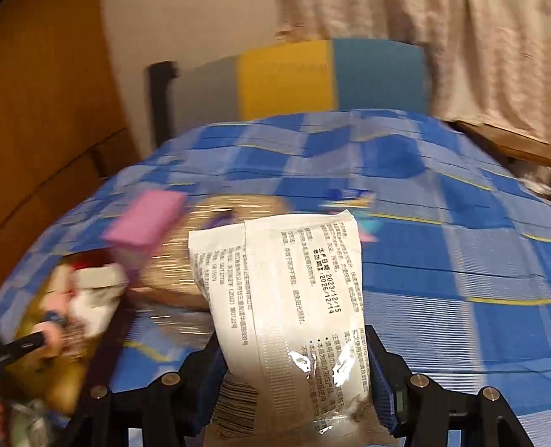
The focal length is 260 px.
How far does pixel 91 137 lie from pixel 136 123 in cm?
36.5

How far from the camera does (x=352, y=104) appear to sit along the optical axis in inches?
35.52

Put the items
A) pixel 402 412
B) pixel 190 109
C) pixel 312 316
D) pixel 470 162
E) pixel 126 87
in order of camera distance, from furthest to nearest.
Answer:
pixel 126 87 > pixel 190 109 > pixel 470 162 > pixel 312 316 > pixel 402 412

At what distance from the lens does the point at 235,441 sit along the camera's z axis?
2.93 inches

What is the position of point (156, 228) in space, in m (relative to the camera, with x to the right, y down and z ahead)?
(-0.128, 0.002, 0.257)

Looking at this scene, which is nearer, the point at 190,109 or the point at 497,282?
the point at 497,282

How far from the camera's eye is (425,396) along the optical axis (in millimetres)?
57

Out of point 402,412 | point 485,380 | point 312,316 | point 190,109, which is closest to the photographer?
point 402,412

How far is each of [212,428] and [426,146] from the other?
25.81 inches

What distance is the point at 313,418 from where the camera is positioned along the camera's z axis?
76 millimetres

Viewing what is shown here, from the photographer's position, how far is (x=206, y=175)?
698 mm

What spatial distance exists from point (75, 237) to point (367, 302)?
30.06 inches

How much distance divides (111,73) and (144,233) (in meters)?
1.65

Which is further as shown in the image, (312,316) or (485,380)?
(485,380)

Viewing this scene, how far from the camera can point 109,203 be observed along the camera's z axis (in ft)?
2.37

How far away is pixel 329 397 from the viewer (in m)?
0.08

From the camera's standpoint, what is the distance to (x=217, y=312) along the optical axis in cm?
9.7

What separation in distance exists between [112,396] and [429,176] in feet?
1.86

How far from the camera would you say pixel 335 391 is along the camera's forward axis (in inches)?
3.13

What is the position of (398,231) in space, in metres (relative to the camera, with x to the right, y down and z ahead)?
(0.192, 0.008, 0.373)

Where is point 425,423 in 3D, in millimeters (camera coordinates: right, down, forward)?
(41, 53, 45)

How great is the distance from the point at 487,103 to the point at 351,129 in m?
0.76

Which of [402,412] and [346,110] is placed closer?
[402,412]
